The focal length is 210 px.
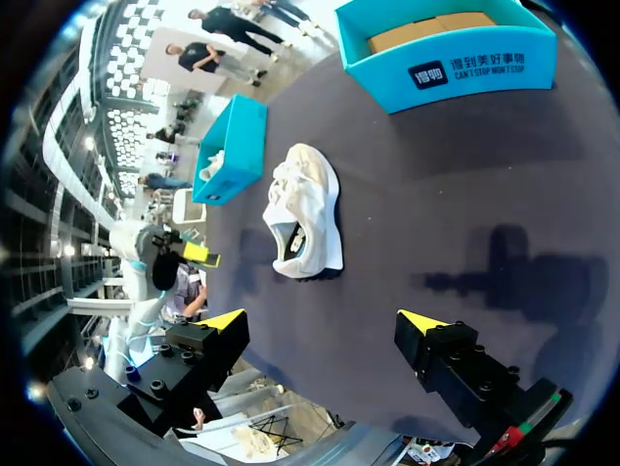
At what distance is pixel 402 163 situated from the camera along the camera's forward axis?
30.9 cm

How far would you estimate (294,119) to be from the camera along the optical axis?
528mm

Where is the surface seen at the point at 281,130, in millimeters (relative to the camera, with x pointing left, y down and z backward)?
(91, -312, -570)

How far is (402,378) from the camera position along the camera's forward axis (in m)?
0.270

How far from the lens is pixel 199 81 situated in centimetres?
408.0

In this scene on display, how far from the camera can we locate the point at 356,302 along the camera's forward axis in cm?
35.6

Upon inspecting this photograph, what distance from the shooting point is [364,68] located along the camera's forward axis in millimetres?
219

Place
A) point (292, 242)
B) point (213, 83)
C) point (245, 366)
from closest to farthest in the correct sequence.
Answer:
1. point (292, 242)
2. point (245, 366)
3. point (213, 83)

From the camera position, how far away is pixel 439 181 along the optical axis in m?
0.264

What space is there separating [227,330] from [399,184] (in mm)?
321

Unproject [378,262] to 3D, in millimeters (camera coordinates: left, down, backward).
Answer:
(-116, 50, -331)

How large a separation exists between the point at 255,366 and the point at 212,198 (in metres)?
0.655

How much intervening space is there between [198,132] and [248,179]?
18.943ft

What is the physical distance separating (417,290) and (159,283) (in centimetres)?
45.9

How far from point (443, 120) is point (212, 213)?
985 millimetres

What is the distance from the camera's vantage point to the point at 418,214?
288 millimetres

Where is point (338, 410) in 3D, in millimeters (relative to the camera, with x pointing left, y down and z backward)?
(-61, 423, -352)

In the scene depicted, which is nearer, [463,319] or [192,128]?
[463,319]

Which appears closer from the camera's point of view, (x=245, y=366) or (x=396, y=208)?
(x=396, y=208)

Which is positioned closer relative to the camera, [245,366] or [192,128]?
[245,366]

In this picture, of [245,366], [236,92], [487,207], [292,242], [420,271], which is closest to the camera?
[487,207]

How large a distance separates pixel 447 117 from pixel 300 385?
0.686 metres

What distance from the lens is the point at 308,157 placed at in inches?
15.36
